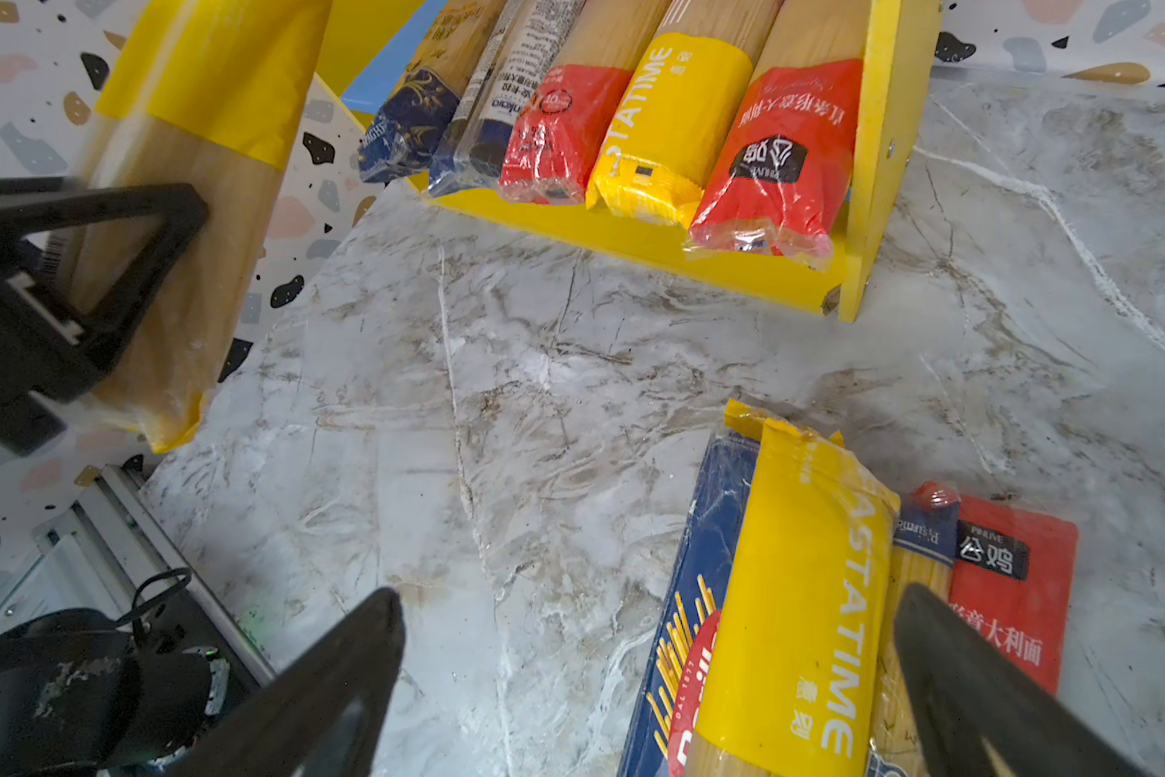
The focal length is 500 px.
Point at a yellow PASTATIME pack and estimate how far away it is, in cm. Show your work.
Position in the image: (788, 700)
Endpoints: (729, 586), (881, 620)
Size in pixels = √((881 - 729)² + (620 - 586)²) = 156 px
Real size ≈ 7.9 cm
Distance = focal length × real size / size in pixels = 500 × 7.9 / 156 = 25.3 cm
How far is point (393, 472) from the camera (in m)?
0.45
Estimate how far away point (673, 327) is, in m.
0.44
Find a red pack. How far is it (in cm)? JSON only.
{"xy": [1010, 589], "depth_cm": 26.9}
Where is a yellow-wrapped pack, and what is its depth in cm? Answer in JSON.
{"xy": [203, 94], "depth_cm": 22.0}
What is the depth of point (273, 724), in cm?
6.4
